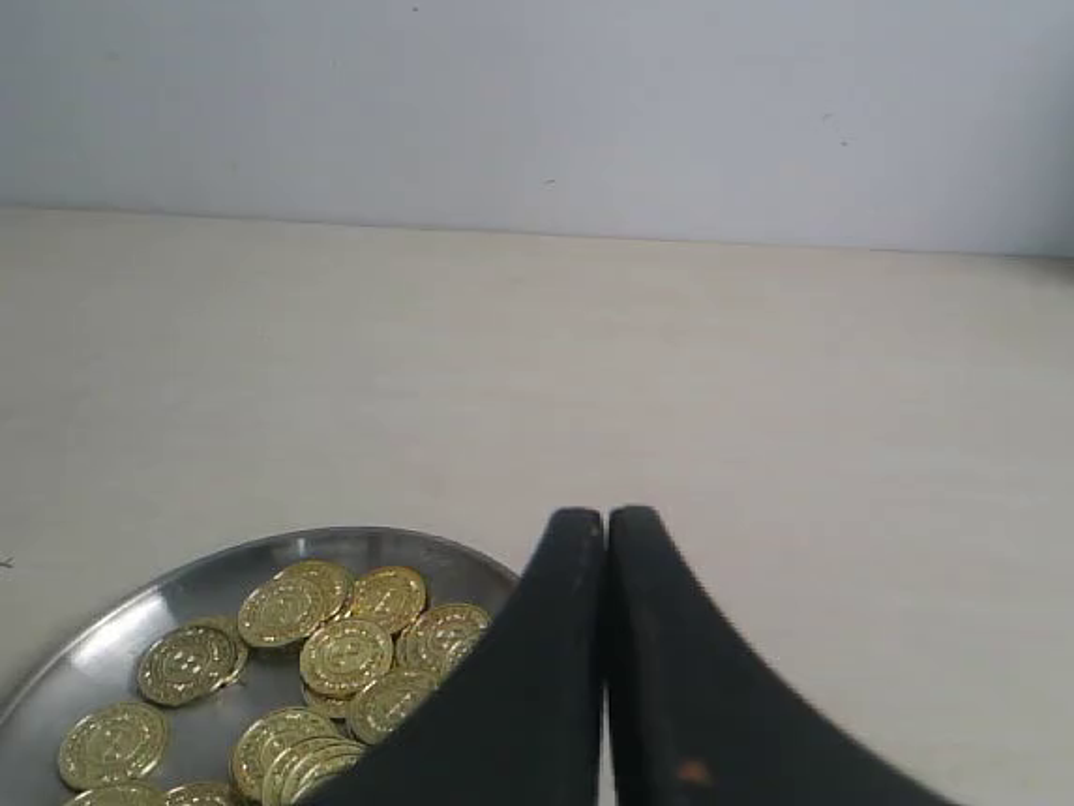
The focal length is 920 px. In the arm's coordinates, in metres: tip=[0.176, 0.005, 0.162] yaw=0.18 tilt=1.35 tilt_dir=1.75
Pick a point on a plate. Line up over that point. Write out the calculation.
Plate: pixel (190, 587)
Spot straight below the gripper: below the picture
Error right in the picture ≈ -0.164 m
Error up in the picture ≈ 0.177 m
Picture right, in the arm's axes = (cos(yaw), sin(yaw)) = (cos(0.18), sin(0.18)) = (0.984, 0.179)
Picture up, in the arm's axes = (-sin(yaw), cos(yaw)) = (-0.179, 0.984)
Move = error right × picture right + error up × picture up = -0.164 × (0.984, 0.179) + 0.177 × (-0.179, 0.984) = (-0.193, 0.145) m
Goal = tip + move = (0.176, 0.005) + (-0.193, 0.145) = (-0.017, 0.150) m
Length of the move = √((-0.193)² + 0.145²) = 0.241 m
Lined up to begin with (within 0.02 m)? 0.241 ≥ 0.02, so no
